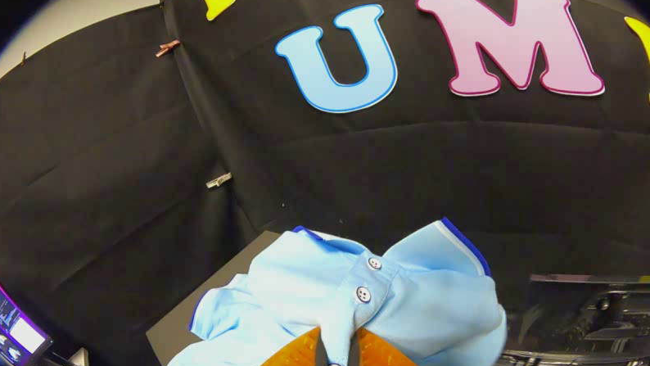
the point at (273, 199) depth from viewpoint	106 centimeters
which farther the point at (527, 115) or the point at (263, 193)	the point at (263, 193)
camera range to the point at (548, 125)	42 centimeters
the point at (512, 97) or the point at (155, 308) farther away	the point at (155, 308)
